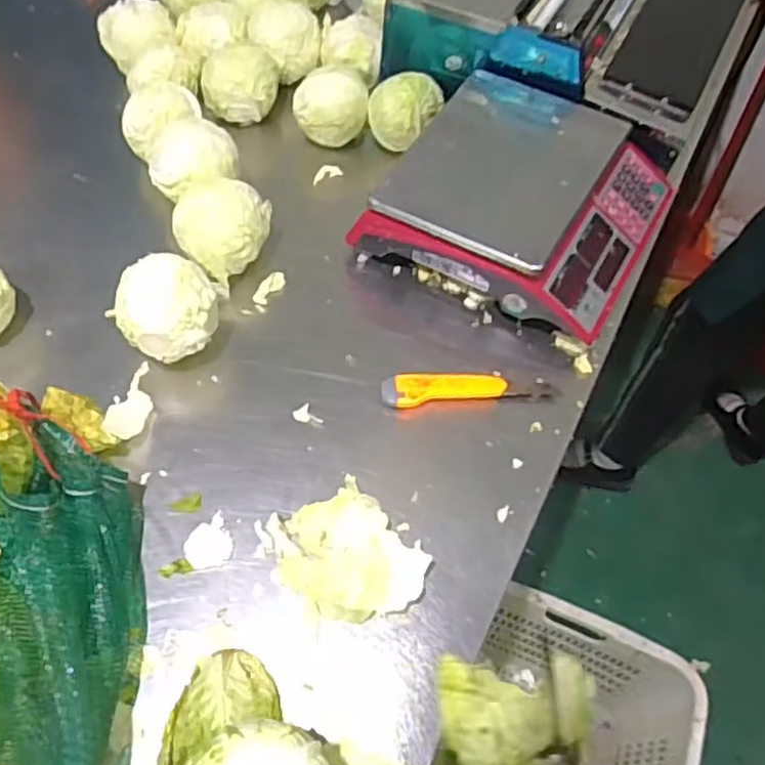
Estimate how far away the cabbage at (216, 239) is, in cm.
88.8
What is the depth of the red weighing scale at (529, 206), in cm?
90.7
